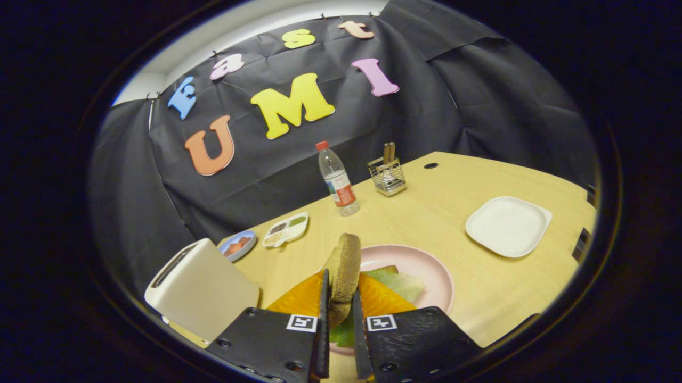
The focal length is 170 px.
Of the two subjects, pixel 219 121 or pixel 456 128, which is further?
pixel 456 128

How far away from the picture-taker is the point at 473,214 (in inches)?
9.72

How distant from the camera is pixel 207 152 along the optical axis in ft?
2.15

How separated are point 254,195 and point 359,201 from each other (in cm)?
53.8

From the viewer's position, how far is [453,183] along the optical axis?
40.5 cm

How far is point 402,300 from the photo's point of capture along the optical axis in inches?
3.24

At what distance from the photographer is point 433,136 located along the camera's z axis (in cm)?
82.5

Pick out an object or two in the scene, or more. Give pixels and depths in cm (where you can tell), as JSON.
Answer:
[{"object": "wire utensil holder", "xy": [388, 175]}, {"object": "wooden table", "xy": [459, 181], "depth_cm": 40.3}, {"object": "white toaster", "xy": [200, 287]}, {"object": "water bottle", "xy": [337, 181]}, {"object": "pink plate", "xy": [426, 266], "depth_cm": 19.2}, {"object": "white square tray", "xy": [508, 225]}]

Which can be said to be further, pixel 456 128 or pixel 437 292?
pixel 456 128

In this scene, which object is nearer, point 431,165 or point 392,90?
point 431,165

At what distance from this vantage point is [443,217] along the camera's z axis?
30.4 centimetres

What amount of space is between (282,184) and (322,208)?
0.29 meters

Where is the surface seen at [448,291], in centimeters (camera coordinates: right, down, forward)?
(11.5, 12.6, 13.5)

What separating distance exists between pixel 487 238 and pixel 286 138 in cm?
83.4

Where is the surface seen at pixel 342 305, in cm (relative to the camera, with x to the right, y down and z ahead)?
(-0.2, 8.4, 9.0)

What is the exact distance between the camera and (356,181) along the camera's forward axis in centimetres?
84.9

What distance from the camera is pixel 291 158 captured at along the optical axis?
0.76m

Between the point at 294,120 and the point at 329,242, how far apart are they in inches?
26.02
